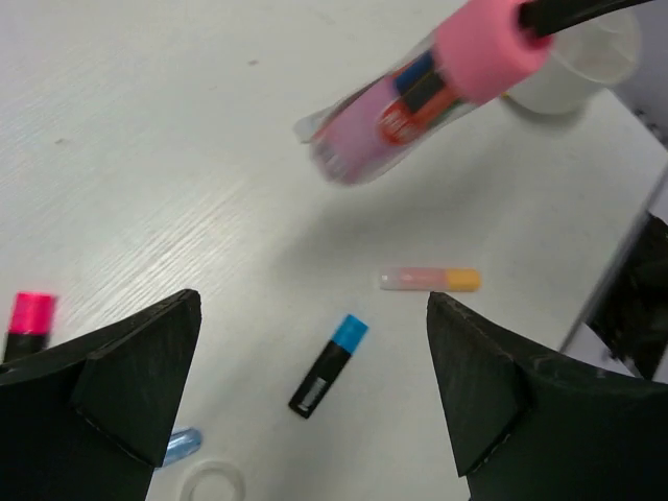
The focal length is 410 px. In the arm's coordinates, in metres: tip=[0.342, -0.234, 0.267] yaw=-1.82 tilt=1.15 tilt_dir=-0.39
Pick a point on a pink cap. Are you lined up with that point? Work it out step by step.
Pink cap: pixel (31, 318)
Spot straight below the gripper: (244, 334)
Offset right in the image ≈ -0.172 m
Offset up in the image ≈ 0.008 m
Image right, in the arm's axes = (cos(yaw), sin(yaw)) = (cos(-1.82), sin(-1.82)) = (-0.247, -0.969)
Image up, in the arm's axes = (-sin(yaw), cos(yaw)) = (0.969, -0.247)
Move = offset right · image right + offset up · image up = -0.172 · (-0.247, -0.969) + 0.008 · (0.969, -0.247) = (0.050, 0.165) m
Target = tip + move = (0.342, -0.234) + (0.050, 0.165) = (0.392, -0.069) m
Distance to move = √(0.050² + 0.165²) = 0.172 m
Lined up (within 0.02 m)? 0.172 ≥ 0.02, so no
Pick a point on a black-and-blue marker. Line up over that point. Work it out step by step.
Black-and-blue marker: pixel (328, 365)
Spot straight below the gripper: (244, 334)
Offset right in the image ≈ 0.078 m
Offset up in the image ≈ -0.029 m
Image right, in the arm's axes = (cos(yaw), sin(yaw)) = (cos(-1.82), sin(-1.82)) = (-0.247, -0.969)
Image up, in the arm's axes = (-sin(yaw), cos(yaw)) = (0.969, -0.247)
Move = offset right · image right + offset up · image up = 0.078 · (-0.247, -0.969) + (-0.029) · (0.969, -0.247) = (-0.047, -0.068) m
Target = tip + move = (0.342, -0.234) + (-0.047, -0.068) = (0.295, -0.302) m
Distance to move = √((-0.047)² + (-0.068)²) = 0.083 m
Lined up to begin with (within 0.02 m)? 0.083 ≥ 0.02, so no
